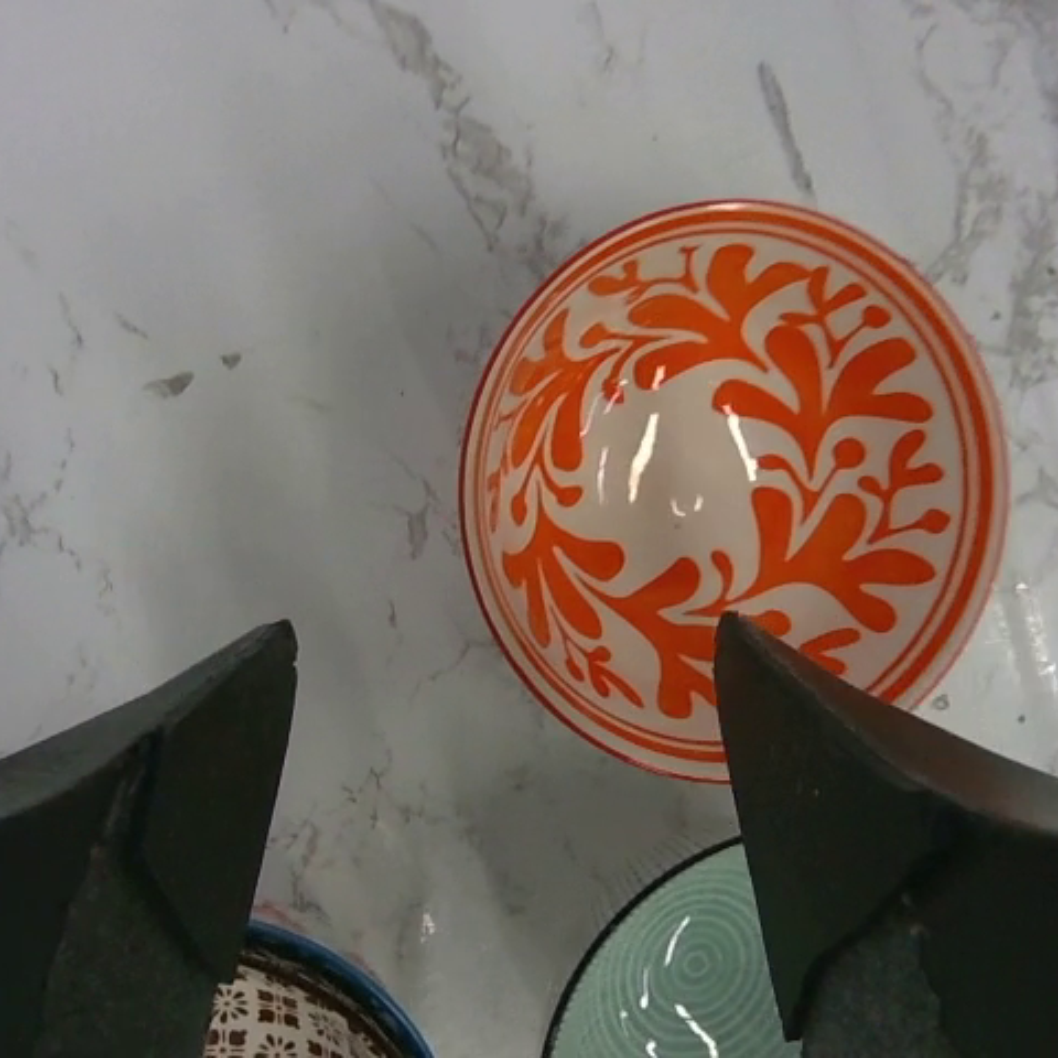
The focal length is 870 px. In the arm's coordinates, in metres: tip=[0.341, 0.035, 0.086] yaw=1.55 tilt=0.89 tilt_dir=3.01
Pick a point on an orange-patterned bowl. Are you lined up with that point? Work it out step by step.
Orange-patterned bowl: pixel (732, 413)
Where the gripper would land if lowered vertically: (493, 629)
Gap right in the picture ≈ 0.064 m
Gap up in the picture ≈ 0.047 m
Picture right, in the arm's axes = (cos(yaw), sin(yaw)) = (cos(1.55), sin(1.55)) = (0.021, 1.000)
Picture up, in the arm's axes = (-sin(yaw), cos(yaw)) = (-1.000, 0.021)
Move = gap right × picture right + gap up × picture up = 0.064 × (0.021, 1.000) + 0.047 × (-1.000, 0.021) = (-0.046, 0.065) m
New position = tip + move = (0.341, 0.035) + (-0.046, 0.065) = (0.295, 0.100) m
Distance to move = √((-0.046)² + 0.065²) = 0.080 m
Lined up (within 0.02 m)? 0.080 ≥ 0.02, so no
